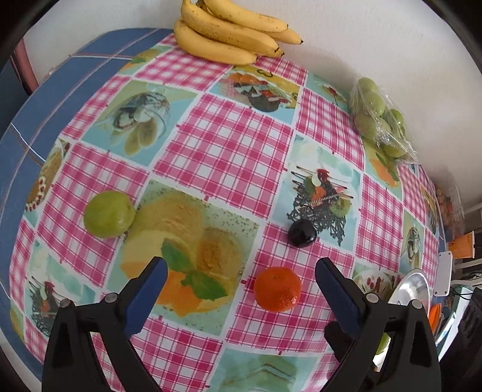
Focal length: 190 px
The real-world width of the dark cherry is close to 0.03 m.
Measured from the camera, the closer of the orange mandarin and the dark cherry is the orange mandarin.
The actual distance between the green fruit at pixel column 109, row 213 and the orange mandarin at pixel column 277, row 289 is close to 0.14 m.
